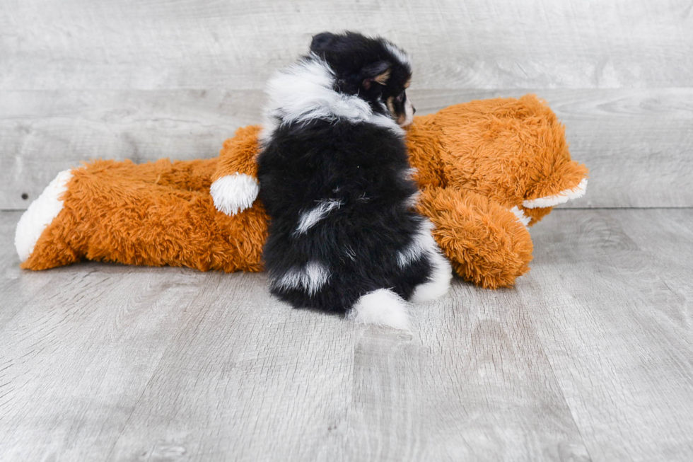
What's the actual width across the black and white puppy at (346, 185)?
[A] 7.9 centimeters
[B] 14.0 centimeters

B

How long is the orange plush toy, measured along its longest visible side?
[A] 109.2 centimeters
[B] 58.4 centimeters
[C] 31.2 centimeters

B

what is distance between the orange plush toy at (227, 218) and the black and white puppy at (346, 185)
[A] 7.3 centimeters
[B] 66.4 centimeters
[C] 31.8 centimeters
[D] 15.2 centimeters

D

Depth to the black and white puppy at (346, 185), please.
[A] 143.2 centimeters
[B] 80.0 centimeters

B

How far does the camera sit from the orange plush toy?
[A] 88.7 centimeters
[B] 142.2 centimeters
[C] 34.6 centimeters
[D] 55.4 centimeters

A

